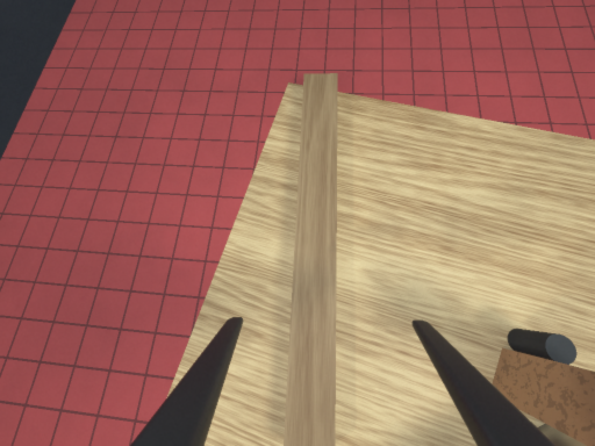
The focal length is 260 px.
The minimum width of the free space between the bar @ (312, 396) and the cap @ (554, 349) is 10.6 cm.
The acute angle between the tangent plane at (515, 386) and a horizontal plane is 90 deg.
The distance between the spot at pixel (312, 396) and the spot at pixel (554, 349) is 12.9 cm.
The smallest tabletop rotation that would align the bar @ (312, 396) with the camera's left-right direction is 87 deg.
